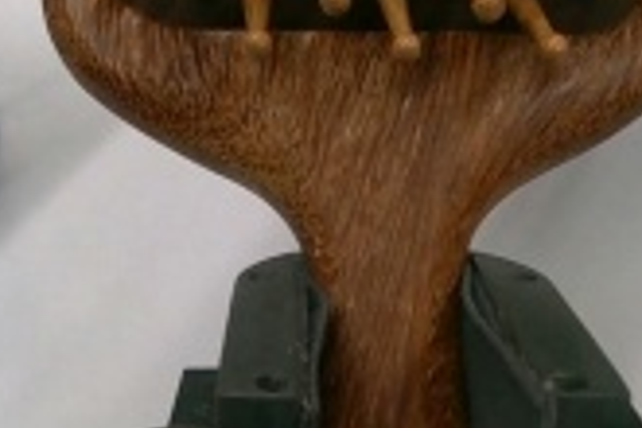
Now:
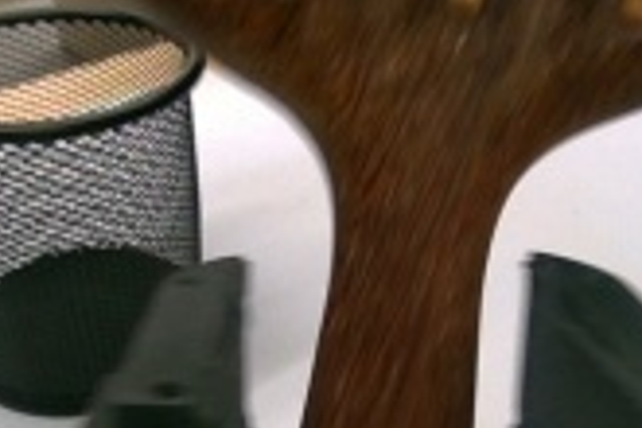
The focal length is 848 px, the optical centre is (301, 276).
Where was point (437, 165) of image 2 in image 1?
moved
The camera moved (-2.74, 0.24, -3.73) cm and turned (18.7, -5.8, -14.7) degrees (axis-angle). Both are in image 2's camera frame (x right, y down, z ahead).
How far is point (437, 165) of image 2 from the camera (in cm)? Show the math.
Match in image 1: it moved, so can't triangulate
Depth by eye: about 9.0 cm
